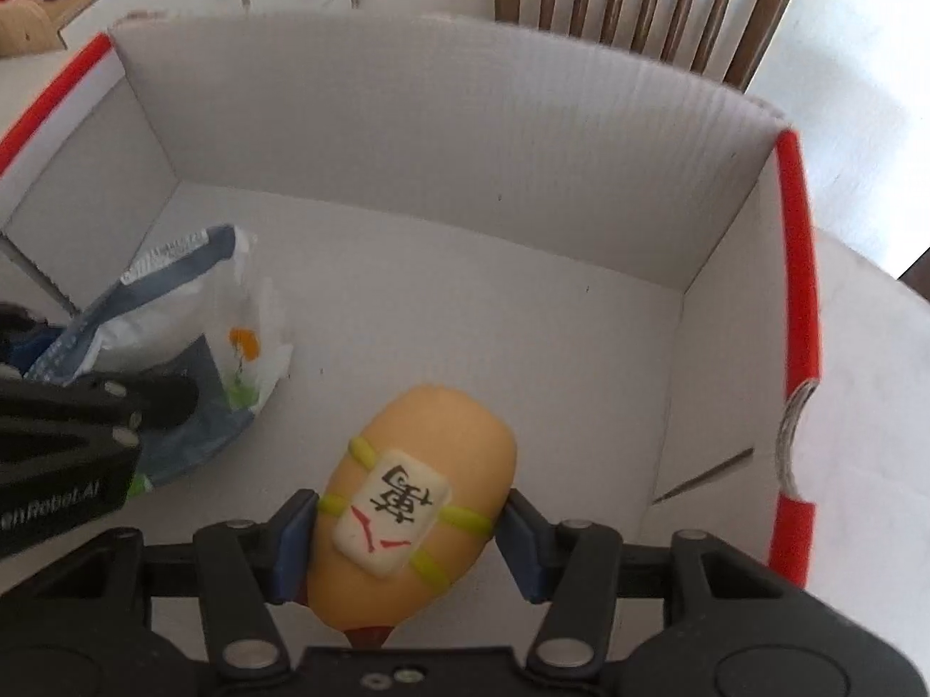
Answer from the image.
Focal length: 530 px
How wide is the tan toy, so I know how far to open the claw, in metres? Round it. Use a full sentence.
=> From the image, the width of the tan toy is estimated at 0.04m.
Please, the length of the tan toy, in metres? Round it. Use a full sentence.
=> The real-world length of the tan toy comes to approximately 0.07m.
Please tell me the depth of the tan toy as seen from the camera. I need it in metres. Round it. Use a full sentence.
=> The tan toy is at a depth of 0.12m.
